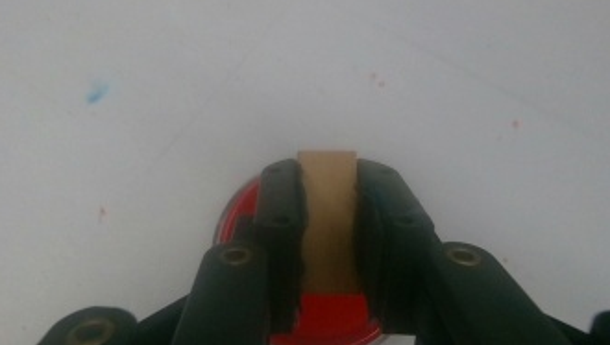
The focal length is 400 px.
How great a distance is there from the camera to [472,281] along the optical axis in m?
0.066

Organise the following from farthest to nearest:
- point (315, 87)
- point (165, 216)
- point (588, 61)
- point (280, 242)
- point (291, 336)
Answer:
point (588, 61) → point (315, 87) → point (165, 216) → point (291, 336) → point (280, 242)

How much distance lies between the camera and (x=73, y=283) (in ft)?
0.505

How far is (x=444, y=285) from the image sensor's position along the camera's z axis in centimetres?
6.6

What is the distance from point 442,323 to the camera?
0.215 feet

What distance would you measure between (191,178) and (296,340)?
0.271 feet

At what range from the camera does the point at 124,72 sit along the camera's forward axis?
0.194m

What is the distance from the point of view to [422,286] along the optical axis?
7.4 cm

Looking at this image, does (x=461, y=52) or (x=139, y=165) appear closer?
(x=139, y=165)

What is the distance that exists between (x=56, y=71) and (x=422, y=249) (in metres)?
0.194

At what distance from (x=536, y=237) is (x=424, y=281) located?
138mm

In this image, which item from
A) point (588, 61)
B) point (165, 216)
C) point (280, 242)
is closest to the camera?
point (280, 242)

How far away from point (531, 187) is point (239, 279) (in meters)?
0.174

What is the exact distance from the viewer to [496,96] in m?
0.212

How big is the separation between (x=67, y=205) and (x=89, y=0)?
0.376 ft

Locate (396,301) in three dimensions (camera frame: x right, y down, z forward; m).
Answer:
(0.018, 0.025, 0.078)

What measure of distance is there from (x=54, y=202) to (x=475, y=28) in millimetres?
231

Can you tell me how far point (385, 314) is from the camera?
0.079m

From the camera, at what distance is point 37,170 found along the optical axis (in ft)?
0.559

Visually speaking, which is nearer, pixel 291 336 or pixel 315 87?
pixel 291 336

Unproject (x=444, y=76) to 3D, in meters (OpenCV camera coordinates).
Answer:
(0.073, -0.050, 0.213)

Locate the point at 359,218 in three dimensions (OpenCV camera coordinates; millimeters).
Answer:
(12, 10, 91)
